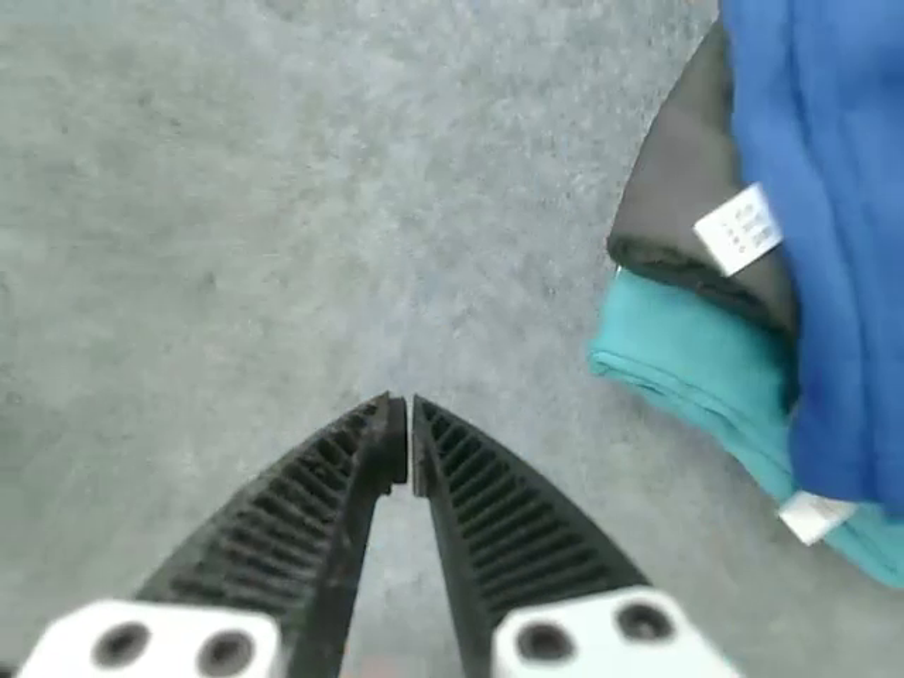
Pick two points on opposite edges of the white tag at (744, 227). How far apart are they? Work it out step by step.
Real span ≈ 1.5 cm
Edge pixels: (710, 251), (768, 212)
Apparent span = √((768 − 710)² + (251 − 212)²) = 70 px
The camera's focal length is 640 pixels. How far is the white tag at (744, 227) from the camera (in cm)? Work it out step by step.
Distance from the camera = focal length × real span ÷ apparent span = 640 × 1.5 ÷ 70 = 13.7 cm
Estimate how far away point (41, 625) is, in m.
0.24
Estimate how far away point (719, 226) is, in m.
0.14
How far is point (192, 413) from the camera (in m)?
0.23
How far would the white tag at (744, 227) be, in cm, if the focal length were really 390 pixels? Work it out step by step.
Distance from the camera = focal length × real span ÷ apparent span = 390 × 1.5 ÷ 70 = 8.4 cm
